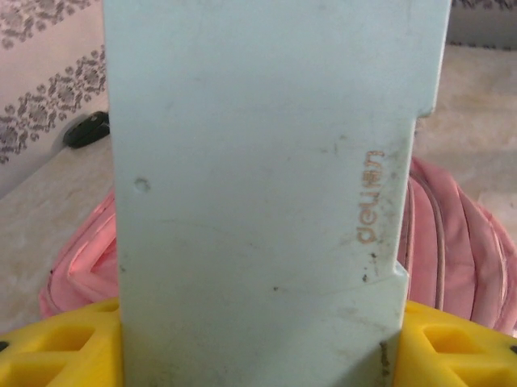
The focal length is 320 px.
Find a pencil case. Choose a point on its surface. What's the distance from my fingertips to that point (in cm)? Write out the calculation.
Where the fingertips would meet: at (255, 311), depth ≈ 9.4 cm
Pencil case: at (258, 202), depth ≈ 6.3 cm
Forward = object depth - fingertip depth = 6.3 - 9.4 = -3.1 cm
Right of the fingertips ≈ 0.0 cm
Down from the fingertips ≈ -3.3 cm
Distance = sqrt(forward^2 + right^2 + down^2) = sqrt((-3.1)^2 + 0.0^2 + (-3.3)^2) = 4.5 cm
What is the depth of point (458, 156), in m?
0.424
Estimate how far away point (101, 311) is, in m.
0.076
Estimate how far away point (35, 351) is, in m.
0.063
